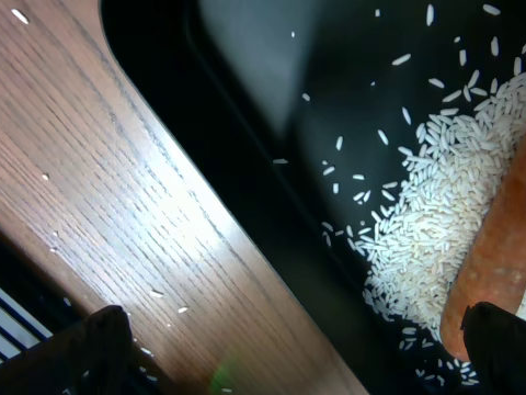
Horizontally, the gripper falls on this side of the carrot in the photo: left
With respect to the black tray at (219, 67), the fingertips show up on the right side of the frame.
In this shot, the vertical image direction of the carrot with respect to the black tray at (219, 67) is down.
